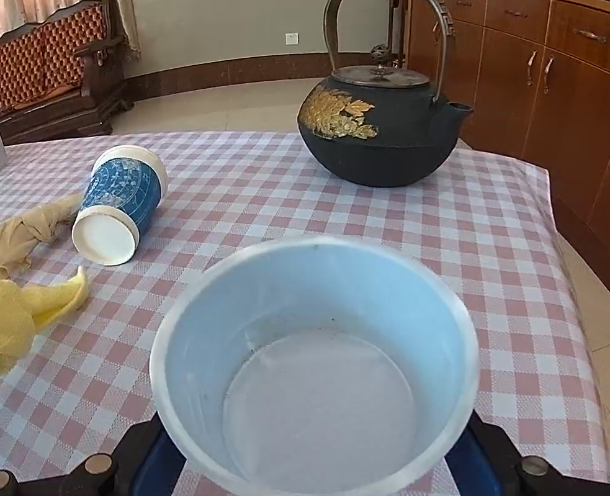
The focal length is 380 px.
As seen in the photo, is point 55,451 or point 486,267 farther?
point 486,267

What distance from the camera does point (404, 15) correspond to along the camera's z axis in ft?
6.237

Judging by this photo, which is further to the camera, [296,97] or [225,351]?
[296,97]

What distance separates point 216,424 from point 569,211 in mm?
1222

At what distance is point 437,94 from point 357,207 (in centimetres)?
11.5

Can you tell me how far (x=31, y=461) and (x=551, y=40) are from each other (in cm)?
141.8

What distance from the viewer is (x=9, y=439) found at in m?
0.150

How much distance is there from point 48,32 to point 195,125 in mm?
1427

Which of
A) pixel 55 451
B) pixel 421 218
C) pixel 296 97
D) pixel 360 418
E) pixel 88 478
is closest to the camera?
pixel 88 478

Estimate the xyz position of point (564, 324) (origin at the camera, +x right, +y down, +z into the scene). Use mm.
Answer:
(164, 45, 197)

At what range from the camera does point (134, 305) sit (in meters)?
0.235

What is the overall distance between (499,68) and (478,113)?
0.249m

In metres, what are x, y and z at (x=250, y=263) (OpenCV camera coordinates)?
(-0.017, 0.005, 0.119)

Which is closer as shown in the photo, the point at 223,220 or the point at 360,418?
the point at 360,418

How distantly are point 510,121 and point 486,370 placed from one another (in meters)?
1.338

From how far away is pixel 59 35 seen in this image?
6.084 feet

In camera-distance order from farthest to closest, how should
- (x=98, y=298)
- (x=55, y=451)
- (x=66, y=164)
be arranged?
(x=66, y=164)
(x=98, y=298)
(x=55, y=451)

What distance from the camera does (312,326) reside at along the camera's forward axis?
0.453 feet

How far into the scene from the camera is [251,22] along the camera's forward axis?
2224mm

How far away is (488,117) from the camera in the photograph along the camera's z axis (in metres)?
1.345

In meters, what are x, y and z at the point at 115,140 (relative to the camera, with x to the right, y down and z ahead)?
(-0.278, -0.164, 0.499)

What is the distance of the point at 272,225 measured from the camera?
296 mm

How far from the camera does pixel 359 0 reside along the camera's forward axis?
7.165ft
